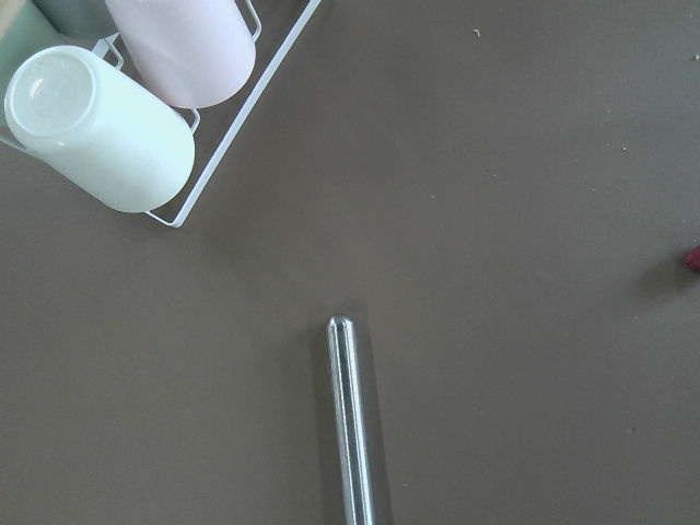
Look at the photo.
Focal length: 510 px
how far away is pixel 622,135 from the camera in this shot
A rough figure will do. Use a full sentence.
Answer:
Relative to the camera, pixel 622,135 sits at a depth of 16 inches.
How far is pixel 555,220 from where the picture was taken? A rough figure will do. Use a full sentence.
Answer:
The camera sees pixel 555,220 at a depth of 16 inches.
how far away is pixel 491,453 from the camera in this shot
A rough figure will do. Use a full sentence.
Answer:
As far as I can tell, pixel 491,453 is 15 inches from the camera.
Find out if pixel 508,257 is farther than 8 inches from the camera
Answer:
Yes.
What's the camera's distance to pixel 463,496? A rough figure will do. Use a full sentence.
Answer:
The z-distance from the camera to pixel 463,496 is 15 inches.
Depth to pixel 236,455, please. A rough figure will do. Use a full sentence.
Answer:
The depth at pixel 236,455 is 16 inches.
